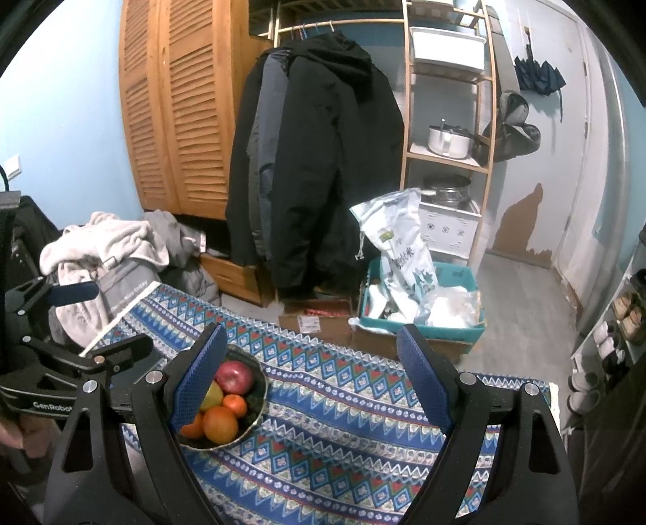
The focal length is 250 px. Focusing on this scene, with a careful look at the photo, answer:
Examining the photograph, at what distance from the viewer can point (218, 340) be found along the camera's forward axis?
0.102 m

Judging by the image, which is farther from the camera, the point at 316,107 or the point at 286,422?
the point at 316,107

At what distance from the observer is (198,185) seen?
86.9 centimetres

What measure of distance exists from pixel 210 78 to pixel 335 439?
101.1cm

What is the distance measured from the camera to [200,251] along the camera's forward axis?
109.8 cm

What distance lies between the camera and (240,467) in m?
0.292

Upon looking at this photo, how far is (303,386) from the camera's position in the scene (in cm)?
42.1

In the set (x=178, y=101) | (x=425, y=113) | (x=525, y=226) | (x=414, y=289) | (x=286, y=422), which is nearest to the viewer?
(x=286, y=422)

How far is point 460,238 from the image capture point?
71.6 cm

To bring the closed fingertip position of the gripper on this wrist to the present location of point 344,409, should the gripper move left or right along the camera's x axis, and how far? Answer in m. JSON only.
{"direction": "right", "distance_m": 0.057}

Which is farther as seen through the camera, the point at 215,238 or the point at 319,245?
the point at 215,238

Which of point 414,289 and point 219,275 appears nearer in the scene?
point 414,289

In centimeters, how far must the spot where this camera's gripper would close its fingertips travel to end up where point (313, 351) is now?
38.6

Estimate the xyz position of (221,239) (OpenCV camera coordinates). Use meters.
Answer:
(-0.449, -0.108, 1.165)

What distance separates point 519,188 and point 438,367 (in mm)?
1720

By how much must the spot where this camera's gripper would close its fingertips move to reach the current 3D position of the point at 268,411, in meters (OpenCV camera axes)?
(-0.080, 0.236, 0.260)

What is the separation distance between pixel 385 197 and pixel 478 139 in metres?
0.483

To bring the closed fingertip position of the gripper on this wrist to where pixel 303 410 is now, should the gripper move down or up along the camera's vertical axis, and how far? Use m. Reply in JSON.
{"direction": "down", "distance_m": 0.228}

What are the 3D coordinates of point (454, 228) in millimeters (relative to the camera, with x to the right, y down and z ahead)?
(458, -106, 707)

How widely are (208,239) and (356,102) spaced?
91.2 centimetres

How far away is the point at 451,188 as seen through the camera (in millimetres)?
751

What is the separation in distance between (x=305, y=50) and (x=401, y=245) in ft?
2.012

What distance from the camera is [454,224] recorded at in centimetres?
70.1

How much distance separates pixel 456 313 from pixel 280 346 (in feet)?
1.532

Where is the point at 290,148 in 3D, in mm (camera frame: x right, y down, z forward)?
(-55, -282, 579)

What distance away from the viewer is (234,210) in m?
0.759

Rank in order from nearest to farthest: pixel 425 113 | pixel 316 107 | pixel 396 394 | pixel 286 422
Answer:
pixel 286 422
pixel 396 394
pixel 316 107
pixel 425 113
